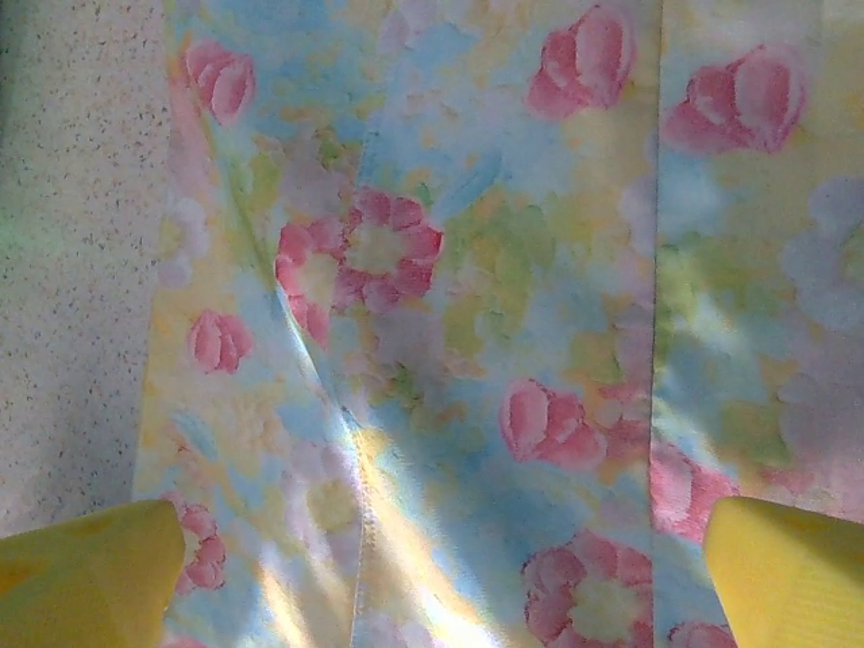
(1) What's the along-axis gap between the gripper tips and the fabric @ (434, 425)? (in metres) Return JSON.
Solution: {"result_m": 0.091}
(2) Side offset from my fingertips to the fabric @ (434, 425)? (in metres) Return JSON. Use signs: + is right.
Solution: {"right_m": -0.002}
